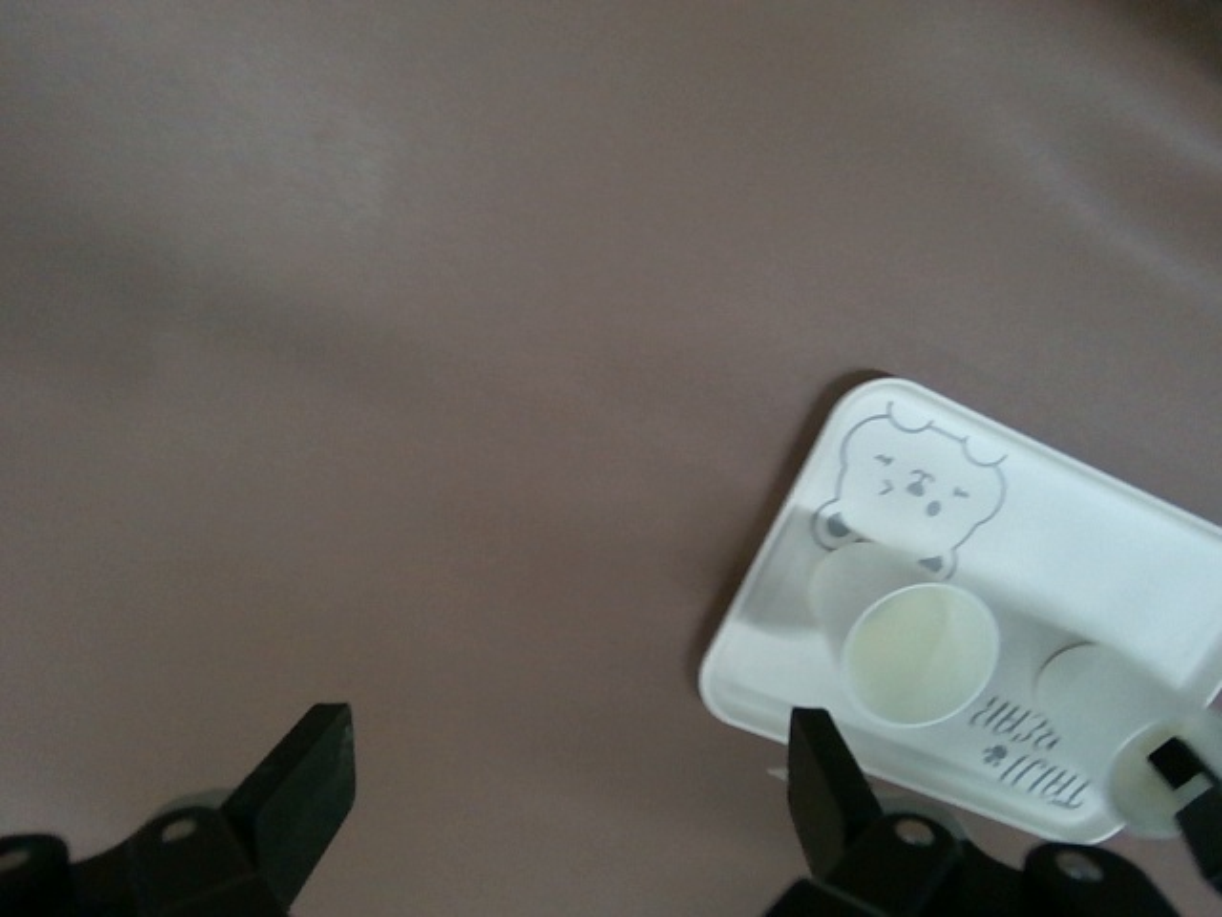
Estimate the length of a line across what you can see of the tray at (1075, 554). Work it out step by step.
Actual size ~ 22.3 cm
Edge pixels: (908, 785), (1064, 455)
Apparent size = sqrt((1064 - 908)**2 + (785 - 455)**2) = 365 px
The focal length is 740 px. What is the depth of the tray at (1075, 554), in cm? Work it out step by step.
Distance = focal length * actual size / apparent size = 740 * 22.3 / 365 = 45.2 cm
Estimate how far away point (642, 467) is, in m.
0.41
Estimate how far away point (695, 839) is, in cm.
46.9
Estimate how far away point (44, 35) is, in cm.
33.7
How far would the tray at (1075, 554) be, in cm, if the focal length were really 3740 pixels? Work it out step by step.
Distance = focal length * actual size / apparent size = 3740 * 22.3 / 365 = 228.5 cm
